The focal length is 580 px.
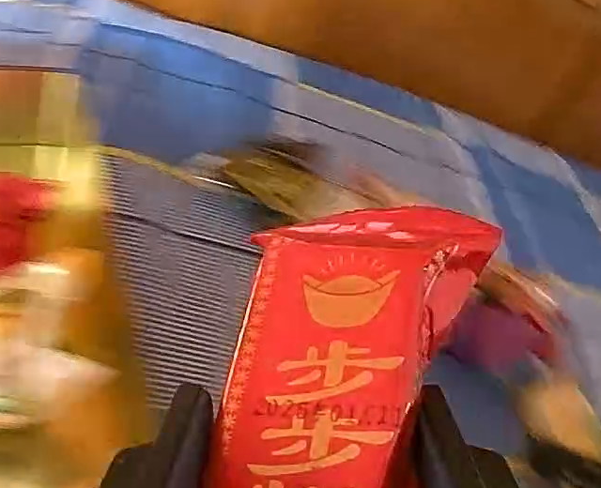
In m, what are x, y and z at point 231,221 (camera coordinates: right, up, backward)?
(-0.040, 0.013, -0.333)

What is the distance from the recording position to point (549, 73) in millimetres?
586

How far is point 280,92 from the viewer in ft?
1.504

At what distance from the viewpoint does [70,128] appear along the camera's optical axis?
0.879ft

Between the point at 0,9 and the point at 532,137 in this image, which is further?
the point at 532,137

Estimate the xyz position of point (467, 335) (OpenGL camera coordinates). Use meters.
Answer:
(0.095, -0.052, -0.317)

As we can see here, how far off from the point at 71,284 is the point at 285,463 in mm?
148

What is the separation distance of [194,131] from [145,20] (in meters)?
0.151

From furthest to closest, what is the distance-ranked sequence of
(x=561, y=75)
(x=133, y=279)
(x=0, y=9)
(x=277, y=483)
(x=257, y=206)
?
(x=561, y=75), (x=0, y=9), (x=257, y=206), (x=133, y=279), (x=277, y=483)

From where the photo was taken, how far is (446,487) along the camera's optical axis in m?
0.083

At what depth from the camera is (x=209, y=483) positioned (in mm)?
98

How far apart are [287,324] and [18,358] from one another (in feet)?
0.419

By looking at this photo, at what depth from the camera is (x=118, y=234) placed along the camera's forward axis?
29.0 cm

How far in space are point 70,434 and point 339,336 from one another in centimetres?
15.1

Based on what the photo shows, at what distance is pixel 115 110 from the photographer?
0.357m

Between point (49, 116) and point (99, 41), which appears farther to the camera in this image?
point (99, 41)

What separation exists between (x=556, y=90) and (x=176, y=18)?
0.424 m

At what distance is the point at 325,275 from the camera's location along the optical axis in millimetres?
121

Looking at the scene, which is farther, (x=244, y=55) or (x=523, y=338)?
(x=244, y=55)

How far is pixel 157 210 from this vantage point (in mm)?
314

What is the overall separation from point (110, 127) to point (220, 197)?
0.084 meters

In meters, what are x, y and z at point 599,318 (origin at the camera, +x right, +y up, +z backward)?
(0.251, -0.062, -0.436)

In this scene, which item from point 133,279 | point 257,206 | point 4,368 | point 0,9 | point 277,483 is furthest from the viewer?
point 0,9
